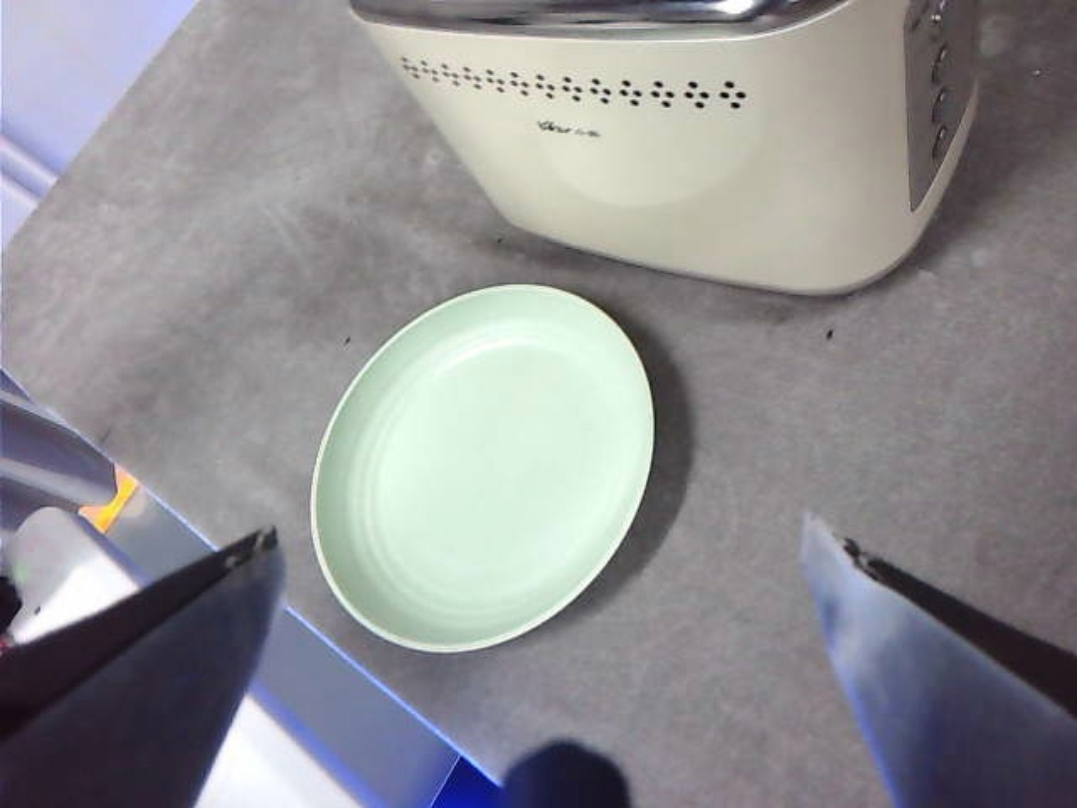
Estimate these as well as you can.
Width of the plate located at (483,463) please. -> 19.4 cm
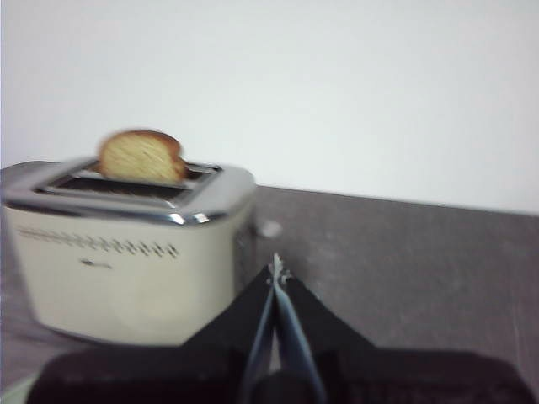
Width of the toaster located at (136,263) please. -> 17.0 cm
